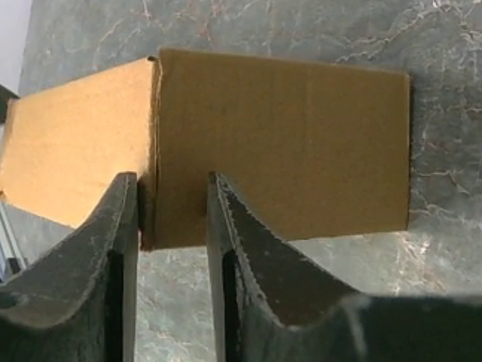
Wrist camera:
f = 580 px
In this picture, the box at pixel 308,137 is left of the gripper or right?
To center on the box at pixel 308,137, the arm must translate right.

